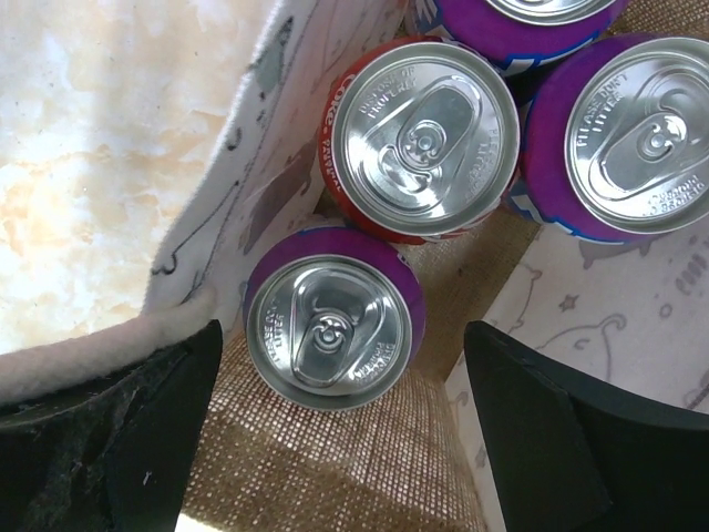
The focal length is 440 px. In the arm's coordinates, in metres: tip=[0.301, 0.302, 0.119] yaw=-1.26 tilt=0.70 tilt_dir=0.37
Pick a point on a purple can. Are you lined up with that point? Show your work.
Purple can: pixel (336, 309)
Where the gripper would land if lowered straight down: (343, 328)
Offset right in the image ~ -0.001 m
Offset up in the image ~ 0.009 m
Image right, in the arm's axes = (cos(yaw), sin(yaw)) = (cos(-1.26), sin(-1.26)) = (0.306, -0.952)
Image up, in the arm's axes = (-sin(yaw), cos(yaw)) = (0.952, 0.306)
Move = offset right * image right + offset up * image up = -0.001 * (0.306, -0.952) + 0.009 * (0.952, 0.306) = (0.008, 0.004) m
Goal = tip + move = (0.301, 0.302) + (0.008, 0.004) = (0.309, 0.306) m
Length of the move = sqrt(0.008**2 + 0.004**2) = 0.009 m
Lined up (within 0.02 m)? 0.009 < 0.02, so yes
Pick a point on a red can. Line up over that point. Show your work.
Red can: pixel (419, 132)
Where the gripper would land if lowered straight down: (343, 328)
Offset right in the image ~ 0.022 m
Offset up in the image ~ 0.063 m
Image right, in the arm's axes = (cos(yaw), sin(yaw)) = (cos(-1.26), sin(-1.26)) = (0.306, -0.952)
Image up, in the arm's axes = (-sin(yaw), cos(yaw)) = (0.952, 0.306)
Move = offset right * image right + offset up * image up = 0.022 * (0.306, -0.952) + 0.063 * (0.952, 0.306) = (0.067, -0.002) m
Goal = tip + move = (0.301, 0.302) + (0.067, -0.002) = (0.368, 0.300) m
Length of the move = sqrt(0.067**2 + (-0.002)**2) = 0.067 m
Lined up already (within 0.02 m)? 0.067 >= 0.02, so no
